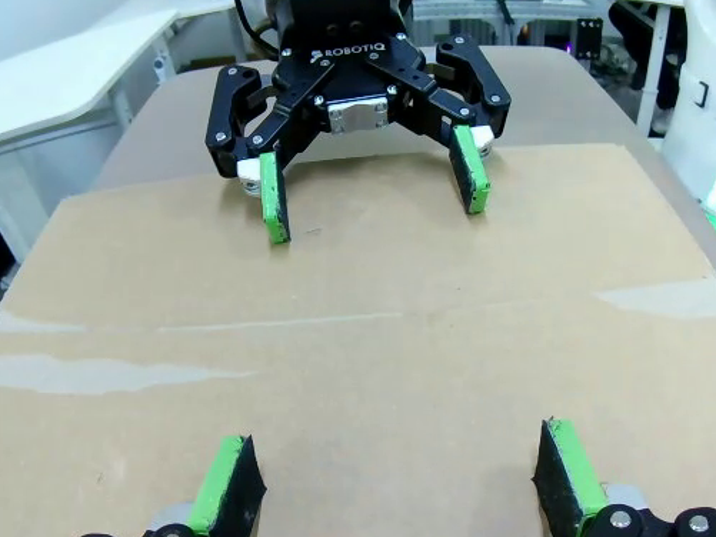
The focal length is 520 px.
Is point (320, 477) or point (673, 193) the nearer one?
point (320, 477)

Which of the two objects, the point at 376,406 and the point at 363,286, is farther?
the point at 363,286

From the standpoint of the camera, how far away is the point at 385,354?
170 millimetres

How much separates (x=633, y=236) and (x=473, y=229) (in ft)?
0.239

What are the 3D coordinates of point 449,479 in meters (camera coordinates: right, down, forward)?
(0.025, 0.058, 0.133)

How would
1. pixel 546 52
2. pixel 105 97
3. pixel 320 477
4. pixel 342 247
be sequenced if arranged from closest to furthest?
pixel 320 477, pixel 342 247, pixel 546 52, pixel 105 97

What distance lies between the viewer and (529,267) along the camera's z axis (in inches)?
7.73

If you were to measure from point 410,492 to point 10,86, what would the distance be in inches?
44.41

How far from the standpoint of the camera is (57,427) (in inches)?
6.06

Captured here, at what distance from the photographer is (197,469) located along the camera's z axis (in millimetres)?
141

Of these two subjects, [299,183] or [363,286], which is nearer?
[363,286]

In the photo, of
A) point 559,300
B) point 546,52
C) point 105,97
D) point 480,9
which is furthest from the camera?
point 480,9

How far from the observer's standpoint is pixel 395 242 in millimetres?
225

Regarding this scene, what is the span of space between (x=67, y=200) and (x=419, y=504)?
0.906 feet

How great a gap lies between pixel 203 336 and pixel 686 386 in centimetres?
17.2

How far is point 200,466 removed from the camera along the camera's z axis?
142mm

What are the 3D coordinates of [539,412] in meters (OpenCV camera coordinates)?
(0.055, 0.043, 0.147)

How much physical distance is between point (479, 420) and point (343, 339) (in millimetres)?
55

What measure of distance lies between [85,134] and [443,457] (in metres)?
1.001

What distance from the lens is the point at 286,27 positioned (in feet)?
0.826

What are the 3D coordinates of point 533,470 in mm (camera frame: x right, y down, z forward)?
(50, 57, 133)

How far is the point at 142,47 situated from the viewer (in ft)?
2.821

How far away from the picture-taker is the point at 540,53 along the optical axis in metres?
0.662
